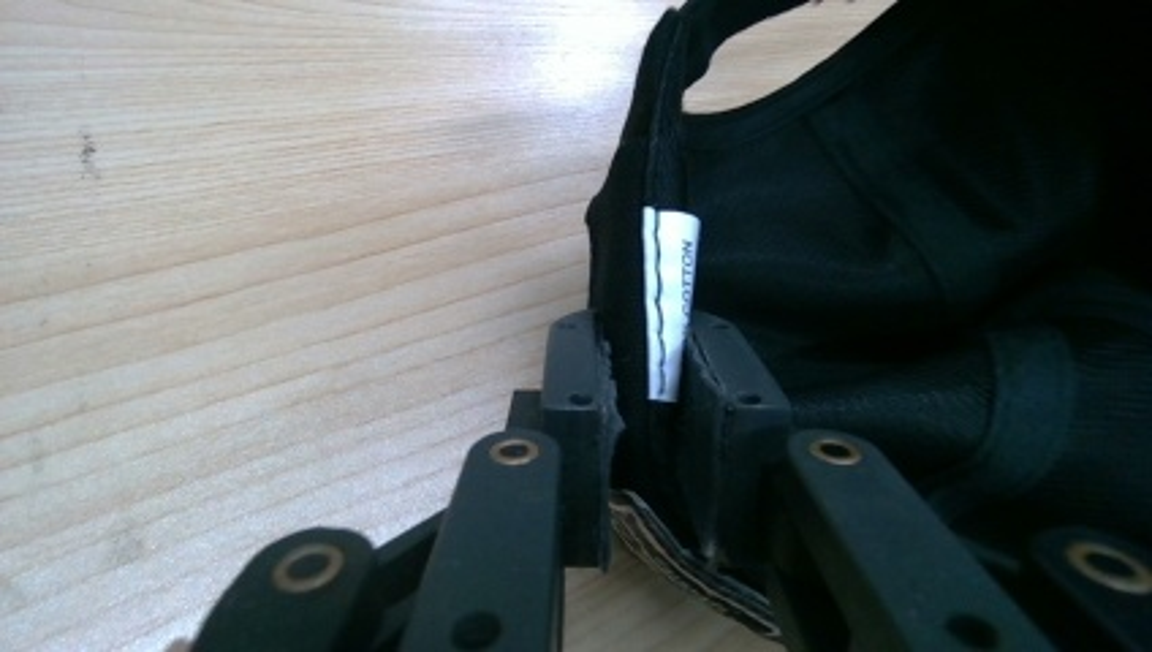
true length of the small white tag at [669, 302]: 2.9 cm
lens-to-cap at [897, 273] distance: 12.7 cm
